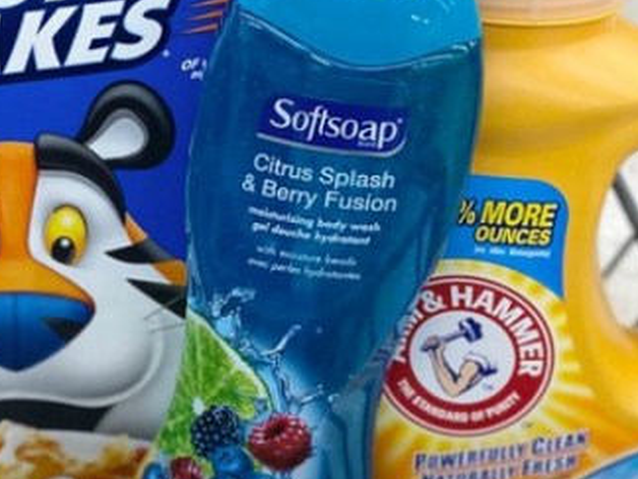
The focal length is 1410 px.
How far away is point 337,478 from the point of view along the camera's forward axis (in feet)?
1.60

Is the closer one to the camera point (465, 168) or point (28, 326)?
point (465, 168)

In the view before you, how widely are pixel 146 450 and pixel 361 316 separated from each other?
134 mm

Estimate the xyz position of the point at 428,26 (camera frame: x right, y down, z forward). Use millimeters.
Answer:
(30, -60, 408)

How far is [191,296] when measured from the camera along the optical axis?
474mm

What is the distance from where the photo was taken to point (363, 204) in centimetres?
43

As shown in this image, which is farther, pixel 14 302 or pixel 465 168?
pixel 14 302

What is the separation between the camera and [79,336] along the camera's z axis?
530mm

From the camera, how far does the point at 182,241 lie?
1.69ft

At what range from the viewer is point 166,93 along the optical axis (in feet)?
1.58

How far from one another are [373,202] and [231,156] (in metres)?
0.04

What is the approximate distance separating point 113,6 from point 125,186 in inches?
2.7

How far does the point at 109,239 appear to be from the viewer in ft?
1.68

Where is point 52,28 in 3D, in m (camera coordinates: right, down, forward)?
(-0.09, -0.07, 0.46)

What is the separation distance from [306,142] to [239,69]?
0.03 meters

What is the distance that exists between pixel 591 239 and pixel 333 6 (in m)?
0.14

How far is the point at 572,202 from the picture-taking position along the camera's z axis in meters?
0.48

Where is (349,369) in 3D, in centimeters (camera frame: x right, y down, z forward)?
(1, 4, 47)

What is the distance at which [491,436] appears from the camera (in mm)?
505
